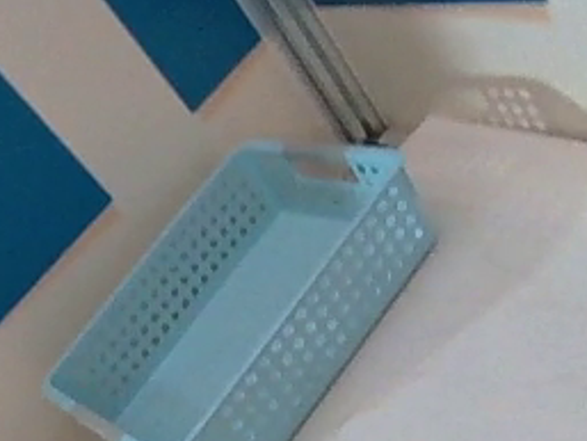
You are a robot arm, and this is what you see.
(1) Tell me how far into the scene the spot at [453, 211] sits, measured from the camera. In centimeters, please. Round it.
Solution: Approximately 75 centimeters
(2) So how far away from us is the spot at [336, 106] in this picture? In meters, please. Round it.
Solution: Approximately 0.90 meters
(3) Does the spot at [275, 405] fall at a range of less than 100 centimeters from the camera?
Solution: Yes
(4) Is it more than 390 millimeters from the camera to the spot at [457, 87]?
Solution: Yes
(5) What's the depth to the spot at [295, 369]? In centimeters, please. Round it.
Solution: Approximately 64 centimeters
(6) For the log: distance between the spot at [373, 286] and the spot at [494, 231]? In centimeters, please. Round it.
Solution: Approximately 10 centimeters
